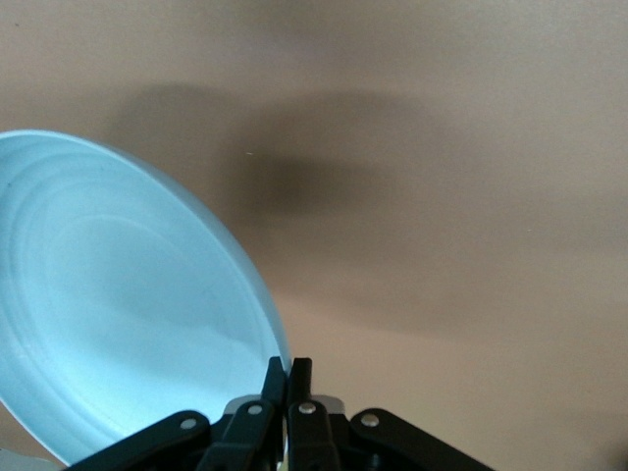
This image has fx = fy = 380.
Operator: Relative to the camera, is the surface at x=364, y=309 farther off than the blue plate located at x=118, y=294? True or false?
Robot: True
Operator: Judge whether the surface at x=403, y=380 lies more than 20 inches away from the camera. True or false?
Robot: False
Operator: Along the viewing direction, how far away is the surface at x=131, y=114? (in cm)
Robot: 28.0 centimetres
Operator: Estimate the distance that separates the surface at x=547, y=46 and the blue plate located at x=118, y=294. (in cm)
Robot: 26.3 centimetres
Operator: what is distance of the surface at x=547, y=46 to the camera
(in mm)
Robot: 202 millimetres
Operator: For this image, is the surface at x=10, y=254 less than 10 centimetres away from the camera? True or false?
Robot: False
